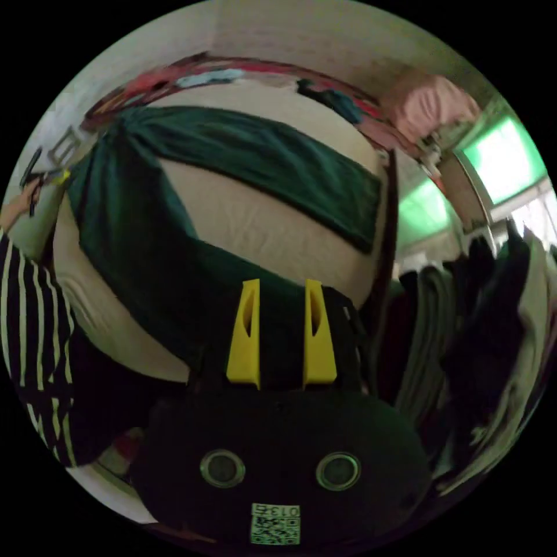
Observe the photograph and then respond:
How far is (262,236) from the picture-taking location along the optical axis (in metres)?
0.251

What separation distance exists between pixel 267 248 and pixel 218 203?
4.58 inches

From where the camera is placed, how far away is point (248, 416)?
4.2 centimetres

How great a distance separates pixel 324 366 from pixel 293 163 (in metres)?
0.359

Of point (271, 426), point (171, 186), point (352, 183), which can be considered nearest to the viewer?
point (271, 426)

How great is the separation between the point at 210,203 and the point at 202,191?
3.5 cm

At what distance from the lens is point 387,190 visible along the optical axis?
36.5 centimetres

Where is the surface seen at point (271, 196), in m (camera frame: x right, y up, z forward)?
(-0.016, 0.152, 0.267)

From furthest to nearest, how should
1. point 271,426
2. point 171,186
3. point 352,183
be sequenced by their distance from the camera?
point 352,183 → point 171,186 → point 271,426

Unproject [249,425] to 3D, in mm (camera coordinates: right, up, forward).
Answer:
(-10, -45, 39)

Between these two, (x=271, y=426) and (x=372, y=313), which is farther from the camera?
(x=372, y=313)

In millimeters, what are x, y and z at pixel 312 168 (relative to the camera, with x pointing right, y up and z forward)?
(69, 242, 293)

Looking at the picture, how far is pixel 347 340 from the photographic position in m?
0.073

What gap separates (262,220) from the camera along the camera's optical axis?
256 mm

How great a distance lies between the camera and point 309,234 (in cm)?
26.7

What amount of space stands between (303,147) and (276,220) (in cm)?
22.2

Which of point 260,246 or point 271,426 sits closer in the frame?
point 271,426

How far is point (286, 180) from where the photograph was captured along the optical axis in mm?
273

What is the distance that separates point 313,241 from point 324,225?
0.042 m

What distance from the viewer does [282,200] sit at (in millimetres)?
268

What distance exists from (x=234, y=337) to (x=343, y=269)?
239mm

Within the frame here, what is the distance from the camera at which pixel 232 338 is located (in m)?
0.075
